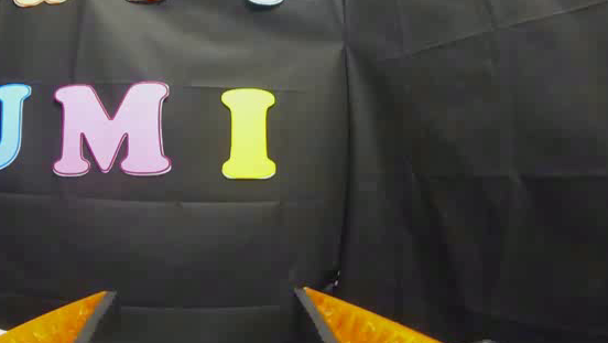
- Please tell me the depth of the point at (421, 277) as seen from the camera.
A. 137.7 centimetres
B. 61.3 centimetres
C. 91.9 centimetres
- C. 91.9 centimetres
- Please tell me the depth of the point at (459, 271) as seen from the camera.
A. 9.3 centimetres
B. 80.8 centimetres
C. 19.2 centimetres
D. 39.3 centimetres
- B. 80.8 centimetres
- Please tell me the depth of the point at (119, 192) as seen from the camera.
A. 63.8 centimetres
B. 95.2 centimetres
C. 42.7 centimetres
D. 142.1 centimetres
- B. 95.2 centimetres
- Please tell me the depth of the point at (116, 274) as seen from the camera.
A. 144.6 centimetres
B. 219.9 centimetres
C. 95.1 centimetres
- C. 95.1 centimetres
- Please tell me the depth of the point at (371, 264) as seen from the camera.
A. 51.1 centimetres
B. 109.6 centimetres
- B. 109.6 centimetres
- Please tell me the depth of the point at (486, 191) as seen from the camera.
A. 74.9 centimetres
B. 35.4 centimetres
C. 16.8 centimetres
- A. 74.9 centimetres
